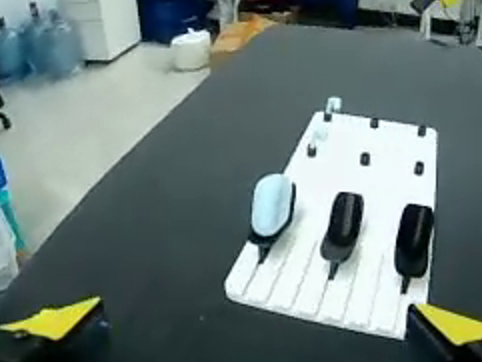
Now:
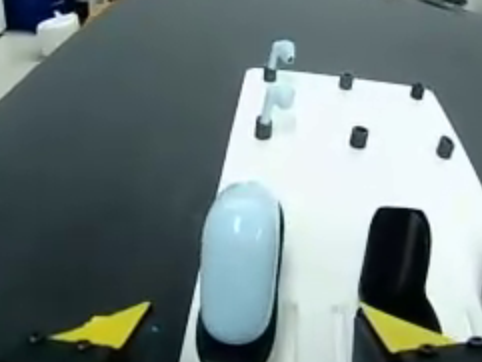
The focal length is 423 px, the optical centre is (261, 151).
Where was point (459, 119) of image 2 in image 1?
[446, 151]
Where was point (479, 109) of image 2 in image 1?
[470, 145]
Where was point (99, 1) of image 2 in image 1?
[229, 20]
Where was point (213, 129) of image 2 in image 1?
[286, 149]
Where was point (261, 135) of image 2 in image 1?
[310, 154]
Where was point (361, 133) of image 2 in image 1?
[365, 156]
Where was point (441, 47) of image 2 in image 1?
[465, 95]
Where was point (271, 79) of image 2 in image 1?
[328, 119]
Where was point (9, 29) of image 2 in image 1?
[144, 40]
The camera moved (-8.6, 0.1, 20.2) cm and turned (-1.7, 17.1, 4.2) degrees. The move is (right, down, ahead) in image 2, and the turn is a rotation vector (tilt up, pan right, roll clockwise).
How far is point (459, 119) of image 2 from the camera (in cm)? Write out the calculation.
Same point in image 1: (446, 151)
Lens distortion: too large to triangulate
Estimated depth ~ 31.9 cm
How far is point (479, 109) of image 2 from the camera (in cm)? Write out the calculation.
Same point in image 1: (470, 145)
Lens distortion: too large to triangulate
Estimated depth ~ 33.9 cm
